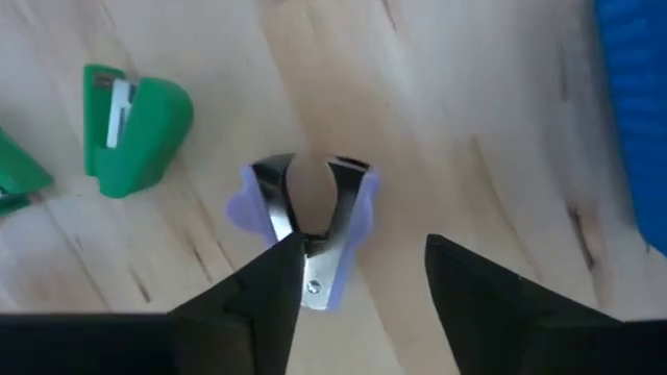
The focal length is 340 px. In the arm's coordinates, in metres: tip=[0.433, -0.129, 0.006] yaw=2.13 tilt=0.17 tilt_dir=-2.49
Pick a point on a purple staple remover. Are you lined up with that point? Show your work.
Purple staple remover: pixel (342, 221)
Where the gripper would land: (365, 240)
Offset right in the picture ≈ -0.008 m
Offset up in the picture ≈ 0.008 m
Picture right, in the arm's axes = (cos(yaw), sin(yaw)) = (cos(2.13), sin(2.13)) = (-0.531, 0.848)
Picture up, in the arm's axes = (-sin(yaw), cos(yaw)) = (-0.848, -0.531)
Move = offset right · picture right + offset up · picture up = -0.008 · (-0.531, 0.848) + 0.008 · (-0.848, -0.531) = (-0.003, -0.011) m
Goal = tip + move = (0.433, -0.129) + (-0.003, -0.011) = (0.430, -0.140) m
Length of the move = √((-0.003)² + (-0.011)²) = 0.011 m
Lined up (within 0.02 m)? 0.011 < 0.02, so yes
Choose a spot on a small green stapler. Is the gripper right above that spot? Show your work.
Small green stapler: pixel (132, 127)
Where the gripper would land: (365, 240)
Offset right in the picture ≈ -0.070 m
Offset up in the picture ≈ 0.038 m
Picture right, in the arm's axes = (cos(yaw), sin(yaw)) = (cos(2.13), sin(2.13)) = (-0.531, 0.848)
Picture up, in the arm's axes = (-sin(yaw), cos(yaw)) = (-0.848, -0.531)
Move = offset right · picture right + offset up · picture up = -0.070 · (-0.531, 0.848) + 0.038 · (-0.848, -0.531) = (0.005, -0.080) m
Goal = tip + move = (0.433, -0.129) + (0.005, -0.080) = (0.438, -0.209) m
Length of the move = √(0.005² + (-0.080)²) = 0.080 m
Lined up (within 0.02 m)? 0.080 ≥ 0.02, so no
